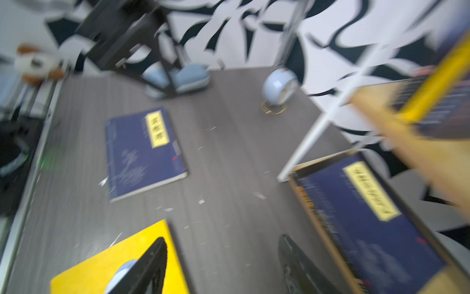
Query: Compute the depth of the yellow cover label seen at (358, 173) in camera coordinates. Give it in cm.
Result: 29.6 cm
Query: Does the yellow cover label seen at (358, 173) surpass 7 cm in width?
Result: no
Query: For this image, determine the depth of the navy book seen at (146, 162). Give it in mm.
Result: 320 mm
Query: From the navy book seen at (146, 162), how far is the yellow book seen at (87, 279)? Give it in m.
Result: 0.172 m
